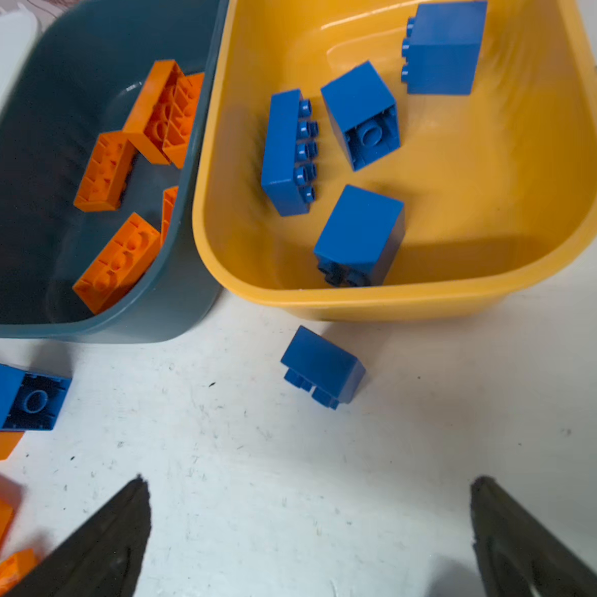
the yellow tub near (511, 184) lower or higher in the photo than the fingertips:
higher
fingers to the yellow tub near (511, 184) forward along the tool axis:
5.0 inches
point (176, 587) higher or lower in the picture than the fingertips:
lower
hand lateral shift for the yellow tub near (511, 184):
right 4.3 inches
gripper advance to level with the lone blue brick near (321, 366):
2.4 inches
